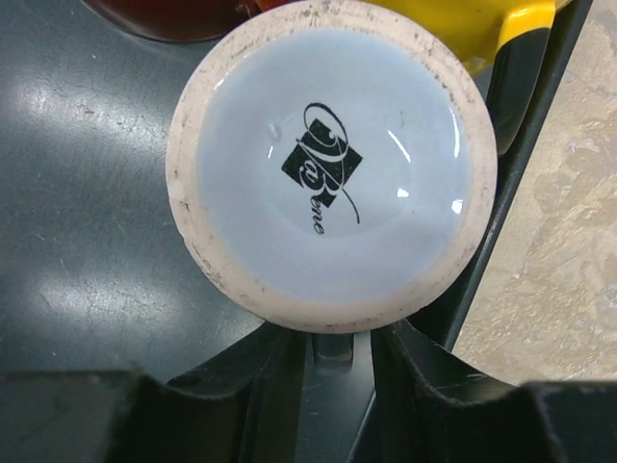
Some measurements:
Operator: Is pulling the handle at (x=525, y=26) to the left in the photo a way to move it away from the white ceramic mug?
[A] no [B] yes
Robot: A
Operator: If you're looking at the white ceramic mug in the image and want to look at the handle next, which way do you shift your gaze, left or right?
[A] right [B] left
Robot: A
